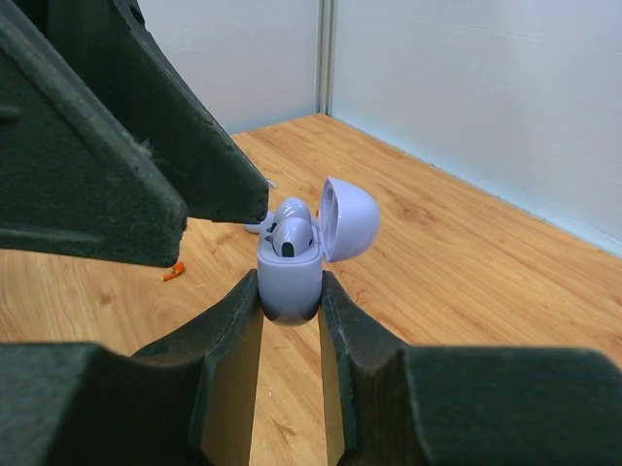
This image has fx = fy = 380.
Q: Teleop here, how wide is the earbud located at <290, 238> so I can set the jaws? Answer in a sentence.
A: The earbud located at <290, 238> measures 1.4 centimeters across.
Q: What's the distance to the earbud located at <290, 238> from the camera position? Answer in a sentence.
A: From where the picture was taken, the earbud located at <290, 238> is about 11.3 centimeters away.
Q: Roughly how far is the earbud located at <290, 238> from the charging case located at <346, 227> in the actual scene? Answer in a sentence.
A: From the earbud located at <290, 238> to the charging case located at <346, 227> it is 1.7 centimeters.
